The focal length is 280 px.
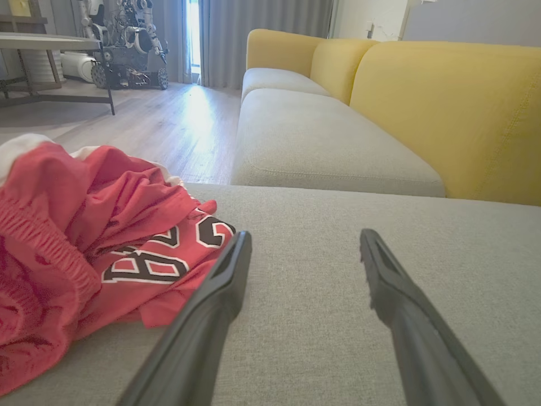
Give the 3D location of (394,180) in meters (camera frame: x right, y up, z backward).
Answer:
(0.312, 0.058, -0.663)

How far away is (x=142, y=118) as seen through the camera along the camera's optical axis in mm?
2084

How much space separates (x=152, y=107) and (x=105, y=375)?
2491mm

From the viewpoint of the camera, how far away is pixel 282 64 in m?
2.68

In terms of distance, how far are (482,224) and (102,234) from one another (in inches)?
19.62

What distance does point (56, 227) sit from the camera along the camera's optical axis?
7.09 inches

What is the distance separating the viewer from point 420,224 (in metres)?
0.39

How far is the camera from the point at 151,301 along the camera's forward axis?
217mm

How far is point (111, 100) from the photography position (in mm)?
2024

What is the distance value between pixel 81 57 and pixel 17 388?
3.52 metres

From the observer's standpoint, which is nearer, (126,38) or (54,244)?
(54,244)

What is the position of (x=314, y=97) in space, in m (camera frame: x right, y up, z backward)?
(0.219, 0.524, -1.377)

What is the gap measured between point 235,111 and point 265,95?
1291 millimetres

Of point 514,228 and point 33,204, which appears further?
point 514,228

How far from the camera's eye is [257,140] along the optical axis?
2.502 ft

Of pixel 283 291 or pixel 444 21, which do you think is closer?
pixel 283 291

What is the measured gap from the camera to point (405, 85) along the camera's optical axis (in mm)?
1004

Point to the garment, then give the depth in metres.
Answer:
[56,248], 0.171 metres
